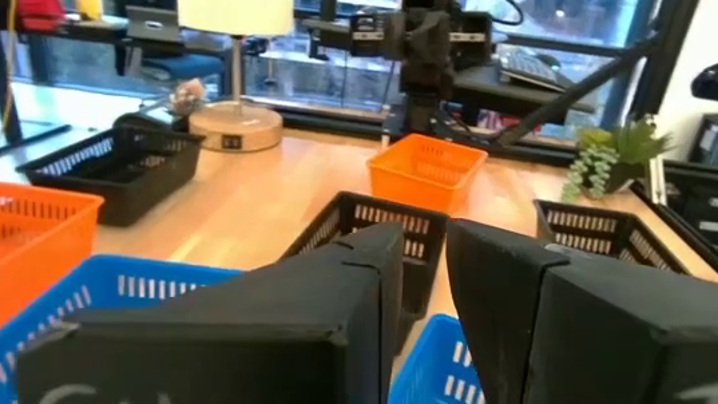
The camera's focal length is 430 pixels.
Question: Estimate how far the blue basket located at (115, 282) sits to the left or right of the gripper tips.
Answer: 20.4 centimetres to the left.

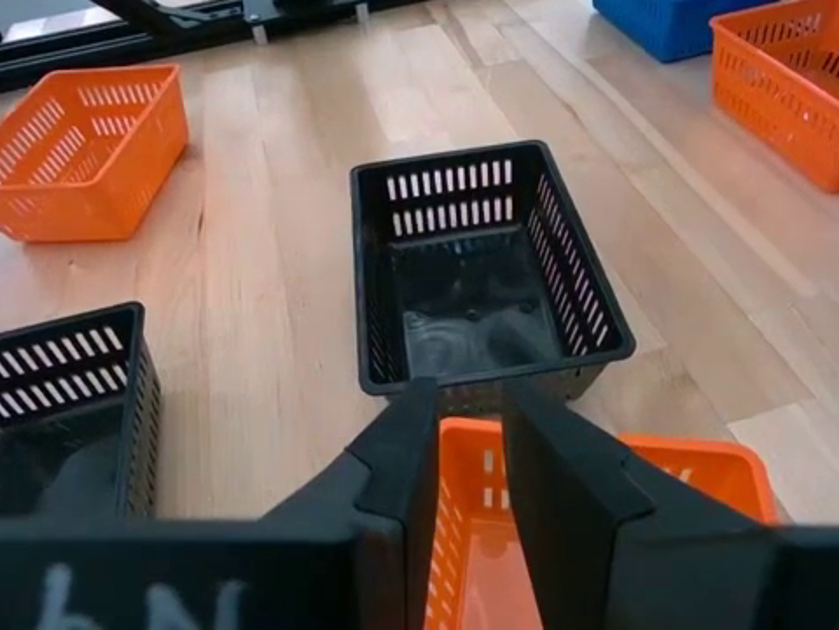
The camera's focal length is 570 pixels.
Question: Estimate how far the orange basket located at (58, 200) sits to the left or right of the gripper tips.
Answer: 23.8 centimetres to the left.

